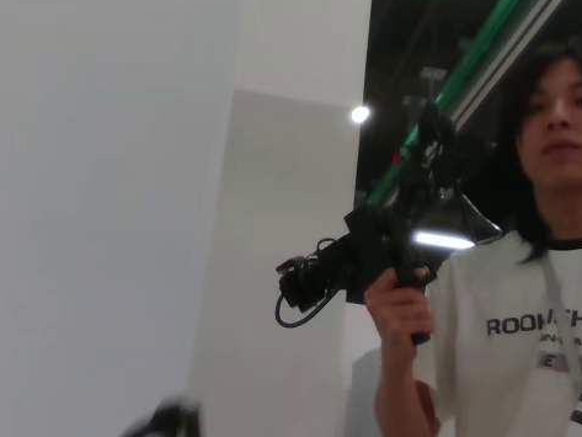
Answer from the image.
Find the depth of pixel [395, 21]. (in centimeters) 491.4 centimeters
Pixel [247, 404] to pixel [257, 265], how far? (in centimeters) 33.1 centimeters
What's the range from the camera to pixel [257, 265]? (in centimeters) 182.8 centimeters
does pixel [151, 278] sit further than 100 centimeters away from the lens no
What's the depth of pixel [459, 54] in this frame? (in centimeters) 500.7 centimeters
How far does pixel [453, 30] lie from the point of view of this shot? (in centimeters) 482.4 centimeters
